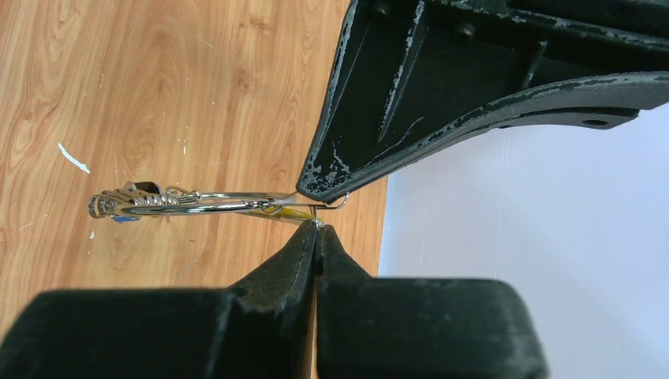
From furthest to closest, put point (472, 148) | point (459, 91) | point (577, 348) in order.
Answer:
1. point (472, 148)
2. point (577, 348)
3. point (459, 91)

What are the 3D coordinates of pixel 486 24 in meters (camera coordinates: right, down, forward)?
(0.048, -0.050, 0.103)

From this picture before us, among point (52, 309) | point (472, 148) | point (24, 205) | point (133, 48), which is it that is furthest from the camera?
point (472, 148)

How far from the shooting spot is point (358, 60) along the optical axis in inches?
4.85

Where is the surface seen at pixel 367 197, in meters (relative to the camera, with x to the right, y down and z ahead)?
(0.075, 0.021, 0.709)

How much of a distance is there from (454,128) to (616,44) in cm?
4.6

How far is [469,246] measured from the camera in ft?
2.21

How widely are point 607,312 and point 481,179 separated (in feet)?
0.97

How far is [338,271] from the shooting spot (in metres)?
0.09

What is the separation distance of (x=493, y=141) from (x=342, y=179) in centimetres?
64.7

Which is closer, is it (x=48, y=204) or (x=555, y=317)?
(x=48, y=204)

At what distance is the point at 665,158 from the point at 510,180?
220mm

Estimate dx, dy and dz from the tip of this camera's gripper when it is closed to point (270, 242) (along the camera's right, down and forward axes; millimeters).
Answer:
(-82, 61, 345)

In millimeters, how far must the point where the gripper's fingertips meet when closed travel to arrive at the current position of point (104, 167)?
272

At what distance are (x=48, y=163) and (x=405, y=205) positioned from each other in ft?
2.08

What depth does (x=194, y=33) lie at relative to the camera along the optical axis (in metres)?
0.39

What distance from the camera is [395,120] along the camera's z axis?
121mm

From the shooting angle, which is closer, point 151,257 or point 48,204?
point 48,204

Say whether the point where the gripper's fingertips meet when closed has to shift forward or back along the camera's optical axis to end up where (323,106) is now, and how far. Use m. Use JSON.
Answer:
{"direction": "back", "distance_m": 0.022}

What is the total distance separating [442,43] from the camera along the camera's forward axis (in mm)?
114

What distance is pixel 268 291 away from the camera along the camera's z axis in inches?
3.01

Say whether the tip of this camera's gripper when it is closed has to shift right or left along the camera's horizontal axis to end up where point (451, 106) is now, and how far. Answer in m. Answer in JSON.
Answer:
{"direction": "right", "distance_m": 0.047}

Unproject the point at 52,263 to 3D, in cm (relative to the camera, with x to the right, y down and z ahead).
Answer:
(-24.1, 6.5, 28.9)

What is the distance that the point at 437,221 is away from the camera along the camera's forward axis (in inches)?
28.33

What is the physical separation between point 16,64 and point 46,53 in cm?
2.3

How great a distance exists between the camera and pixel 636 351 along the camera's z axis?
0.51 m

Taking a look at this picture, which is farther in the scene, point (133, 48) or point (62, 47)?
point (133, 48)
